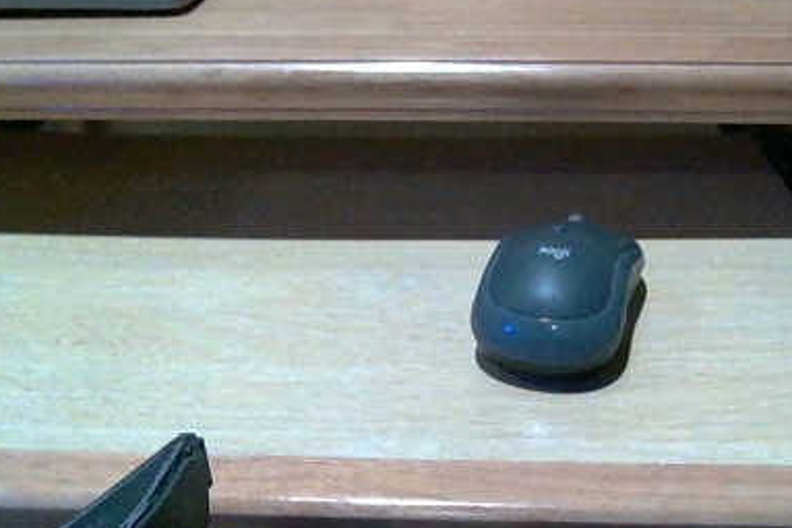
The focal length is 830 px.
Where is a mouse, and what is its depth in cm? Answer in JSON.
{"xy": [559, 284], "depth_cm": 28.2}
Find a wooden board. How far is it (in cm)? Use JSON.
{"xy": [371, 19], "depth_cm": 41.7}
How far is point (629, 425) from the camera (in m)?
0.27
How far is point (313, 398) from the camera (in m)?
0.28
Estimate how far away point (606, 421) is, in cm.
27.0
